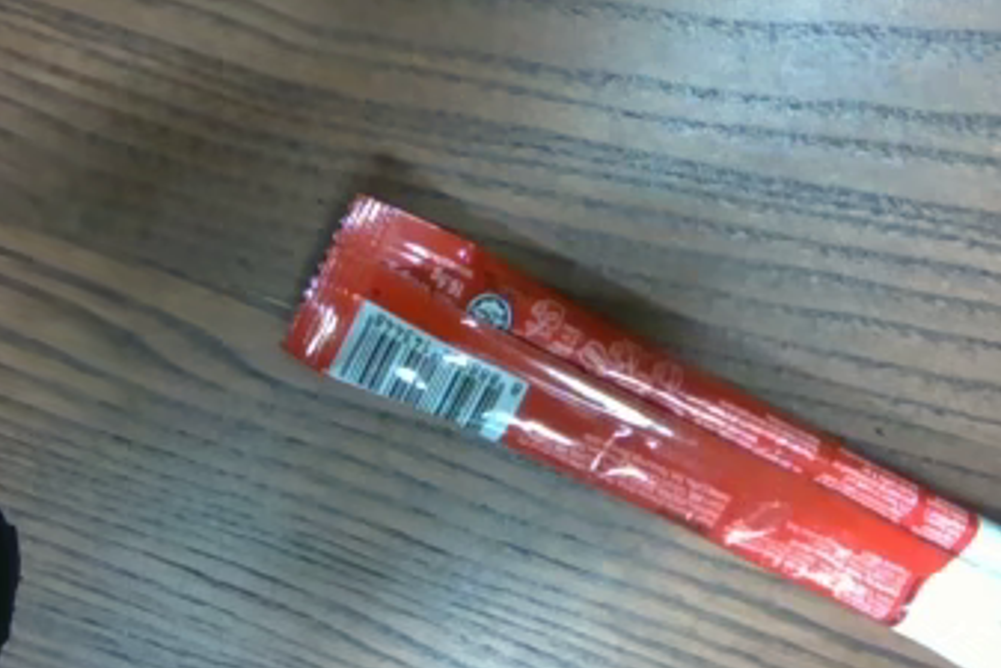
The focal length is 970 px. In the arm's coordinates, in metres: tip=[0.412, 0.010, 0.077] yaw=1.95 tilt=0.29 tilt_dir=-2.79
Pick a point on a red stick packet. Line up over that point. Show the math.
Red stick packet: pixel (384, 334)
Where the gripper would land: (502, 332)
Error right in the picture ≈ -0.021 m
Error up in the picture ≈ 0.000 m
Picture right, in the arm's axes = (cos(yaw), sin(yaw)) = (cos(1.95), sin(1.95)) = (-0.370, 0.929)
Picture up, in the arm's axes = (-sin(yaw), cos(yaw)) = (-0.929, -0.370)
Move = error right × picture right + error up × picture up = -0.021 × (-0.370, 0.929) + 0.000 × (-0.929, -0.370) = (0.008, -0.020) m
New position = tip + move = (0.412, 0.010) + (0.008, -0.020) = (0.420, -0.010) m
Length of the move = √(0.008² + (-0.020)²) = 0.022 m
Lined up before moving (within 0.02 m)? 0.022 ≥ 0.02, so no
